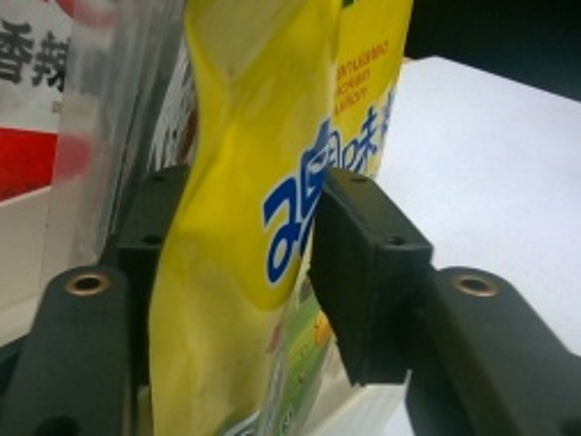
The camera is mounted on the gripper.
Input: What's the as-the-crow-flies distance from the point at (398,425) to the point at (453,226)? (Unit: mm)
Output: 175 mm
Input: I need the depth offset of the point at (421,74) relative to the point at (398,425), please. (Unit: mm)
Output: 421 mm
Input: Could you estimate how far the point at (3,198) is from the camera? (Unit: mm)
Output: 204 mm
Input: What's the spatial distance between the point at (3,198) and the point at (515,111)? (Unit: mm)
Output: 525 mm
Input: Work out how far the point at (529,395) is from the camera's viewpoint. (Unit: mm)
Output: 58 mm
Input: Which is nearest the camera out of the point at (37,21) and the point at (515,111)?
Output: the point at (37,21)
Input: How long would a straight line from the point at (37,21) to the point at (421,74) be? (Unit: mm)
Output: 513 mm
